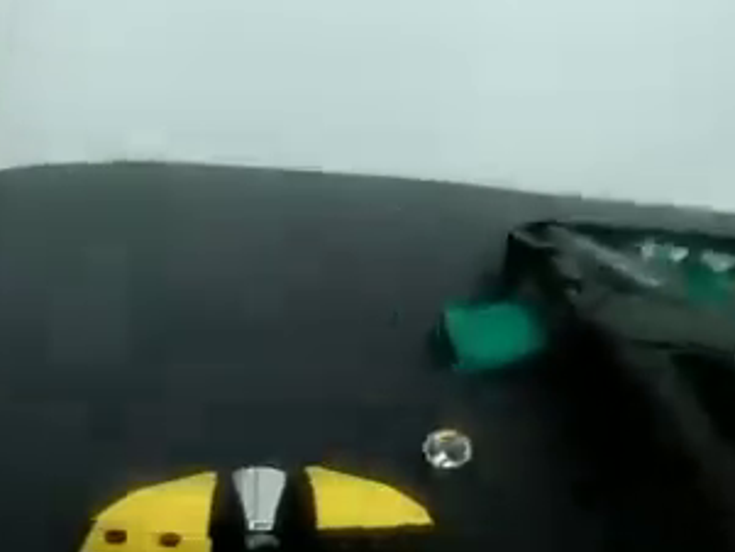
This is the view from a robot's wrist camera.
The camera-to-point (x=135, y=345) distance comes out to 6.8 inches.
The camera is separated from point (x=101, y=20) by 16.0 inches.
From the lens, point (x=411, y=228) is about 12.9 inches away.
